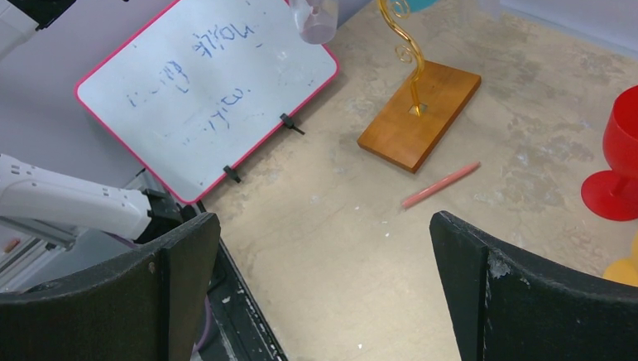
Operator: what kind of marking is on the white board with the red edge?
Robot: blue handwriting
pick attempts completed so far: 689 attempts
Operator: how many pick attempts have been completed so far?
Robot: 689 pick attempts have been completed so far.
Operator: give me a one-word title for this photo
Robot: workspace
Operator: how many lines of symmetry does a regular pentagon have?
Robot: a regular pentagon has five lines of symmetry.
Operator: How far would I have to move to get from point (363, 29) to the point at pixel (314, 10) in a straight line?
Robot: Straight line: 37.1 cm.
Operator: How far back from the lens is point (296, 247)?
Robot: Looks like 60.8 cm.
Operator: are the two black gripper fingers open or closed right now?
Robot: the gripper fingers are open, with a wide gap between them.
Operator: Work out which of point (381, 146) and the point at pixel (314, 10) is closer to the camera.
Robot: Should be the point at pixel (314, 10).
